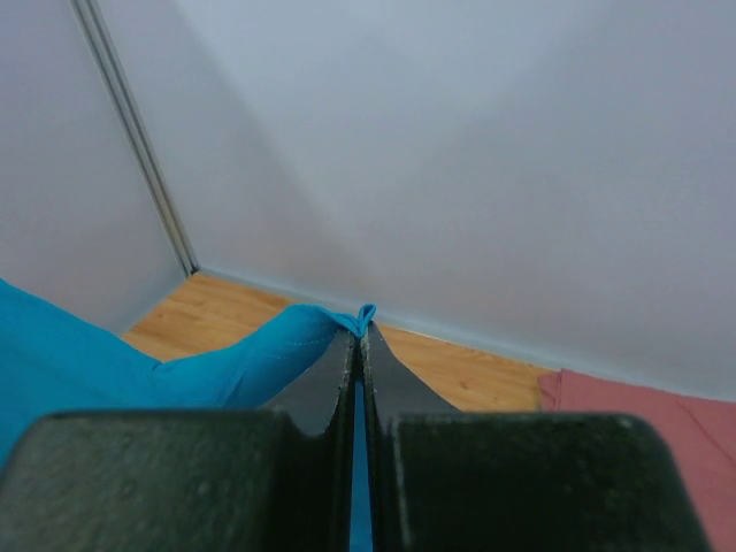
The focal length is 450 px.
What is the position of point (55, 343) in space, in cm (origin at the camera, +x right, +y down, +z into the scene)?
(-20.2, 4.6, 29.0)

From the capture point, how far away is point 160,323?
971 mm

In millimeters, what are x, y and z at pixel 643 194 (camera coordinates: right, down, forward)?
(367, -103, 576)

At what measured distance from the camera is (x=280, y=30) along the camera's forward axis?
66.5cm

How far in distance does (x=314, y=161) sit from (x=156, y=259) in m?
0.522

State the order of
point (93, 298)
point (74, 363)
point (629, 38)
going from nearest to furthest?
point (74, 363) < point (629, 38) < point (93, 298)

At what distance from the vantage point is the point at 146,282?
104.6 centimetres

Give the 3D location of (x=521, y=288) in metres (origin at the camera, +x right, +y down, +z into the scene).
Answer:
(0.265, 0.024, 0.745)

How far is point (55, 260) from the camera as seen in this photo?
848 mm

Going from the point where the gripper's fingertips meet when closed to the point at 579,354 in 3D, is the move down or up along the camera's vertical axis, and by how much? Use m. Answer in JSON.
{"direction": "down", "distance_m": 0.120}

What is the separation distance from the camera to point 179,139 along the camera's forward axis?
2.931 feet

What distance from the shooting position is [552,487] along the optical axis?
0.103ft

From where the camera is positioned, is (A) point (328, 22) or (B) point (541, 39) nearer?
(B) point (541, 39)

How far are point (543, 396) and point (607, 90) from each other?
1.431ft

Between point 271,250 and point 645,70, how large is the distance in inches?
28.45

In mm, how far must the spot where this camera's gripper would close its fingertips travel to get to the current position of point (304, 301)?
845

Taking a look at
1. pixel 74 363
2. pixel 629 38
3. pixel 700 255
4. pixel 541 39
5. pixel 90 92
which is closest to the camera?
pixel 74 363

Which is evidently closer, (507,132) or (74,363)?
(74,363)

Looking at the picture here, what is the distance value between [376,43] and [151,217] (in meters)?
0.681

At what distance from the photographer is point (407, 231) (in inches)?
30.67

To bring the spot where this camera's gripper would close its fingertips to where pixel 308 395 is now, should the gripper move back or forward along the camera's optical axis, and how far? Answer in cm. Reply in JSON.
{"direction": "back", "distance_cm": 6.1}

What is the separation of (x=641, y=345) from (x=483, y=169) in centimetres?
38.4

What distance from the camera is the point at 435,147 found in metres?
0.667

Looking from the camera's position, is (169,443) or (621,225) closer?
(169,443)

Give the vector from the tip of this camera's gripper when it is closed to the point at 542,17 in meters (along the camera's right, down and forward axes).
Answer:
(0.210, -0.319, 0.364)

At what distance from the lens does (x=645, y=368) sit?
0.727 metres

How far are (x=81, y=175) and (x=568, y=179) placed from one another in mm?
870
